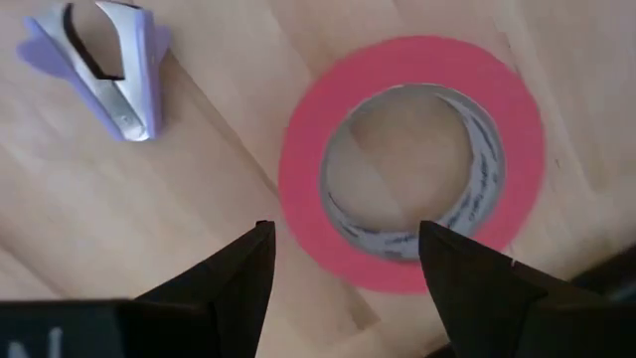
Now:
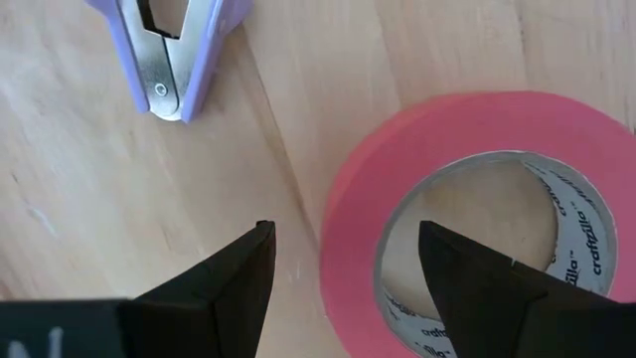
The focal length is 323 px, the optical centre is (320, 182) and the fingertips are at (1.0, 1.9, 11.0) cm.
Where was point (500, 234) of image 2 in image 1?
[424, 149]
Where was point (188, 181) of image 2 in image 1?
[172, 180]
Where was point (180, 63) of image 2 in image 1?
[132, 95]
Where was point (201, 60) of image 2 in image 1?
[146, 89]
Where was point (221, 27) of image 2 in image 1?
[152, 61]
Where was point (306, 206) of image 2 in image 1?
[266, 172]
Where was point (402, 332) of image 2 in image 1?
[364, 245]
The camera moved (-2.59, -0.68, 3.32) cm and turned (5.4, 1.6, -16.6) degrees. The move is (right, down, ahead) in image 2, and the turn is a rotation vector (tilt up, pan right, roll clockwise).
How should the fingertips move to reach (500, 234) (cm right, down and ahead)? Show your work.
Match in image 1: (424, 149)
Lens distortion: small
Corrected for the turn = (424, 149) rotated by (-5.4, -1.6, 16.6) degrees = (415, 209)
Shift in x = 415 - 500 = -85 px
Pixels from centre = 415 - 320 = 95 px
Depth = (focal length * move right - pixels from centre * move ahead) / shift = (323 * (-2.59) - 95 * 3.32) / (-85) = (-836.57 - 315.4) / (-85) = -1151.97 / (-85) = 13.6 cm
Right of the camera = (x - centre x) * depth / focal length = (500 - 320) * 13.6 / 323 = 7.6 cm
Down from the camera = (y - centre y) * depth / focal length = (234 - 182) * 13.6 / 323 = 2.2 cm
Offset = (right, down, depth) - fingertips = (7.6, 2.2, 13.6) - (1.0, 1.9, 11.0) = (6.6, 0.3, 2.6) cm
Between the fingers? no
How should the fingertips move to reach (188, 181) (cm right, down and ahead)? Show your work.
Match in image 1: (172, 180)
Lens distortion: small
Corrected for the turn = (172, 180) rotated by (-5.4, -1.6, 16.6) degrees = (164, 166)
Shift in x = 164 - 188 = -24 px
Pixels from centre = 164 - 320 = -156 px
Depth = (focal length * move right - pixels from centre * move ahead) / shift = (323 * (-2.59) - (-156) * 3.32) / (-24) = (-836.57 - (-517.92)) / (-24) = -318.65 / (-24) = 13.3 cm
Right of the camera = (x - centre x) * depth / focal length = (188 - 320) * 13.3 / 323 = -5.4 cm
Down from the camera = (y - centre y) * depth / focal length = (181 - 182) * 13.3 / 323 = 0.0 cm
Offset = (right, down, depth) - fingertips = (-5.4, 0.0, 13.3) - (1.0, 1.9, 11.0) = (-6.4, -1.9, 2.3) cm
Between the fingers? no
